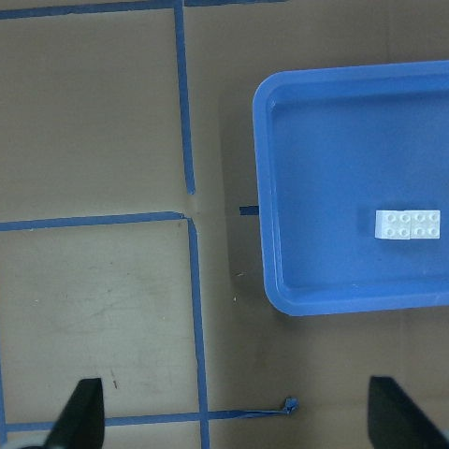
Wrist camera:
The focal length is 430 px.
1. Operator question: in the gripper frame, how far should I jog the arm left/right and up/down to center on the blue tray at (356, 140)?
Right: 16.2 centimeters, then up: 11.9 centimeters
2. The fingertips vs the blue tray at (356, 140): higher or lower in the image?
Lower
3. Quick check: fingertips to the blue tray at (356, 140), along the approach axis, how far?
About 34.9 centimeters
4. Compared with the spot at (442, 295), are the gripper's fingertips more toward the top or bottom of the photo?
Bottom
